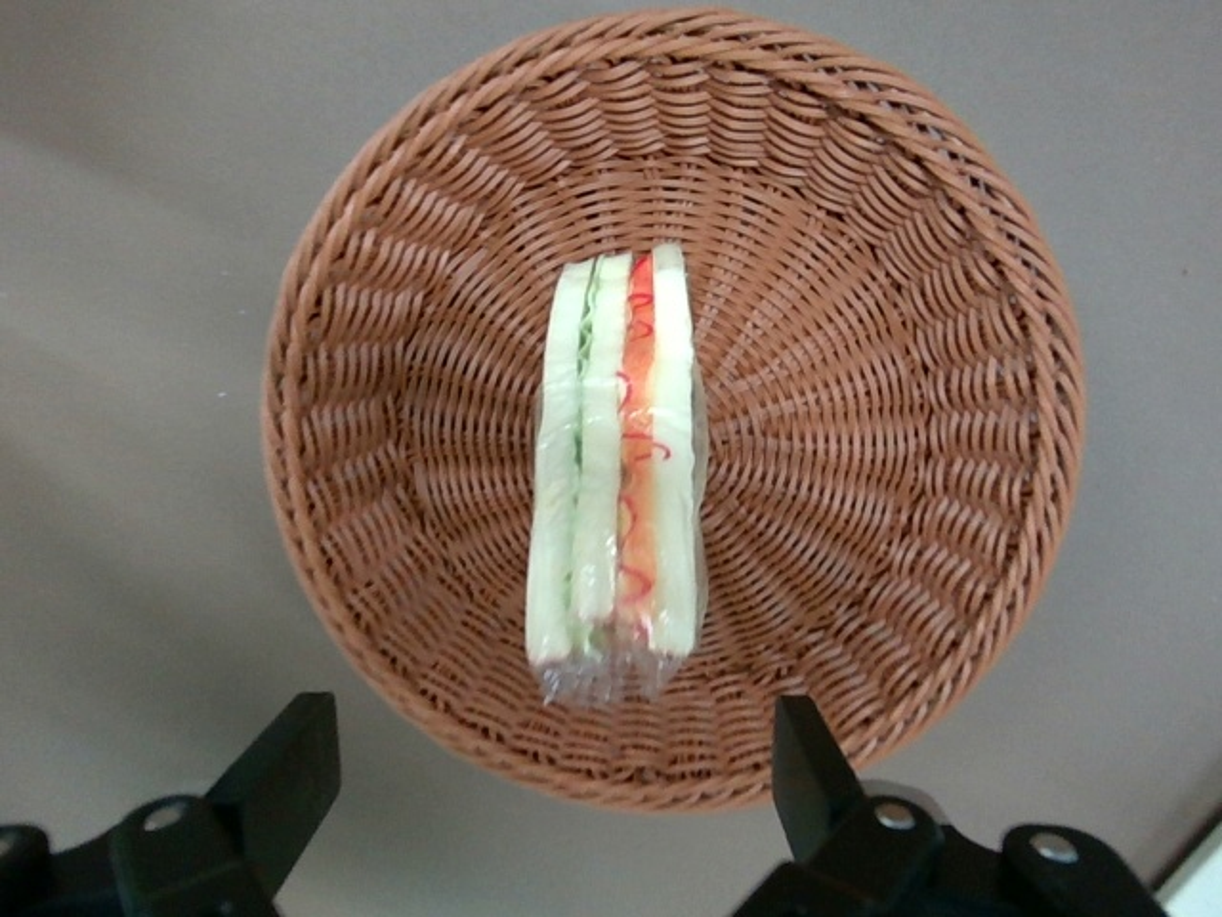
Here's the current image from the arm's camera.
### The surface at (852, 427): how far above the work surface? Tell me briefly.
It's 17 mm up.

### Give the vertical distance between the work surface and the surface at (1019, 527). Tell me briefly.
Its height is 56 mm.

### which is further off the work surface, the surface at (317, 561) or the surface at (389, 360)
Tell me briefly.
The surface at (317, 561) is higher.

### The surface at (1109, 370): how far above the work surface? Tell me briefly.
Its height is 0 mm.

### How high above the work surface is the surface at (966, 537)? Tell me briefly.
Its height is 40 mm.

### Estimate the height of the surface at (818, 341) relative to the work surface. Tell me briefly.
It's 17 mm up.

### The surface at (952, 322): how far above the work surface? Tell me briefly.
It's 29 mm up.

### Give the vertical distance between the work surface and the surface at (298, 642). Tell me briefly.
It's 0 mm up.

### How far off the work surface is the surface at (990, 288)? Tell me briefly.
It's 50 mm up.

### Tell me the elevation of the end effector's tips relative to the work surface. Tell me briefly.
I'd estimate 170 mm.

